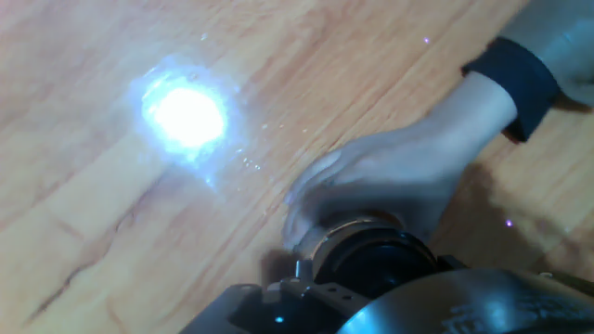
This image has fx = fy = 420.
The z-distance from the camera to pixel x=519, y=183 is 33.1 centimetres.
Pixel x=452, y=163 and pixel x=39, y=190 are 27.7 centimetres apart.
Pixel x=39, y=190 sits 28.5 centimetres from the camera.
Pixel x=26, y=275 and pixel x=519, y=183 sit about 36.5 centimetres from each other.
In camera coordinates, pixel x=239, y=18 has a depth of 29.8 centimetres.
